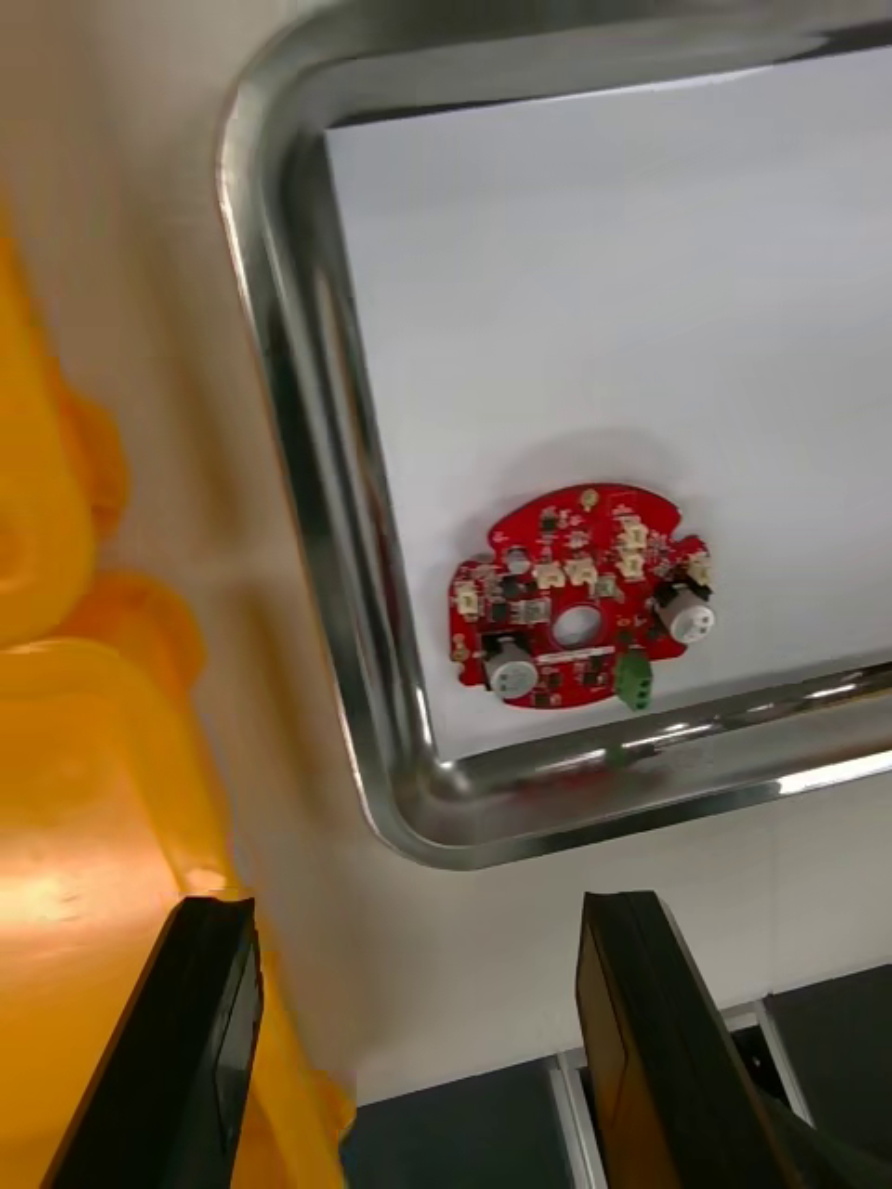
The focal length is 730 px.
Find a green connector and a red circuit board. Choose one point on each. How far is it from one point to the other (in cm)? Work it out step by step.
Green connector: pixel (632, 679), depth ≈ 25.7 cm
Red circuit board: pixel (614, 550), depth ≈ 23.9 cm
Difference across the image ≈ 4.6 cm
Depth difference = 25.7 - 23.9 = 1.8 cm
Distance = sqrt(difference across the image^2 + depth difference^2) = sqrt(4.6^2 + 1.8^2) = 4.9 cm
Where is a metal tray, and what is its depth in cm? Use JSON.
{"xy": [277, 195], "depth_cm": 18.3}
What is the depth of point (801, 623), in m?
0.277
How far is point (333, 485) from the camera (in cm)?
21.3
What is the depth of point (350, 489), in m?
0.223
